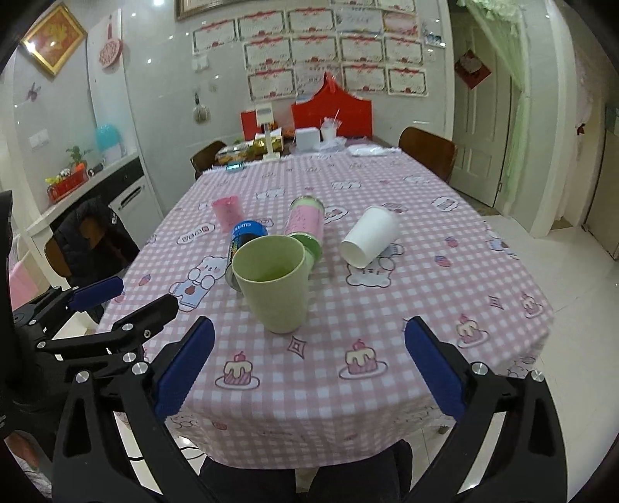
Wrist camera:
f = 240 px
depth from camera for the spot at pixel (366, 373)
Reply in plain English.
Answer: Seen from the camera, the spot at pixel (366, 373) lies at a depth of 23.7 centimetres.
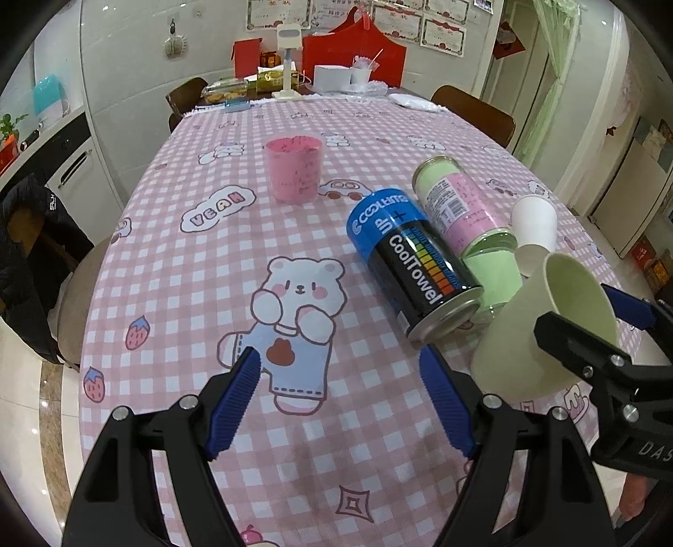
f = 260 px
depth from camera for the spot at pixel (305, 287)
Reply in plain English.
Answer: Seen from the camera, the spot at pixel (305, 287) lies at a depth of 21.6 centimetres.
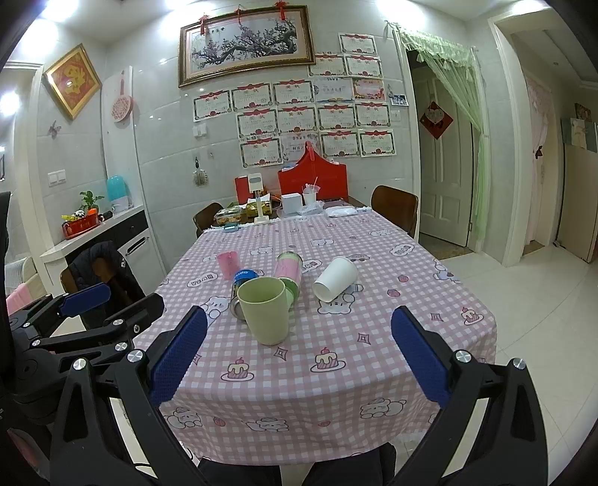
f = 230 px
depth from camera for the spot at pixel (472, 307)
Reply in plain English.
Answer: Seen from the camera, the spot at pixel (472, 307) lies at a depth of 36.9 centimetres.
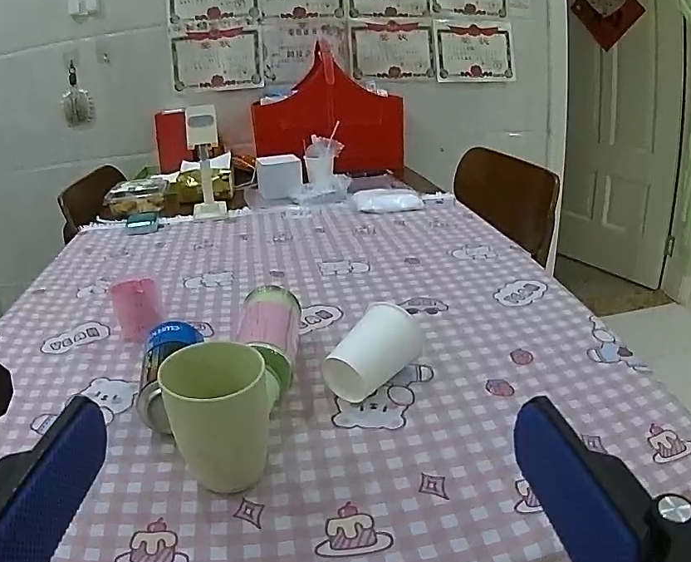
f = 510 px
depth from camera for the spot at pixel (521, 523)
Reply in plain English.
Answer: Seen from the camera, the spot at pixel (521, 523) lies at a depth of 34.1 centimetres.
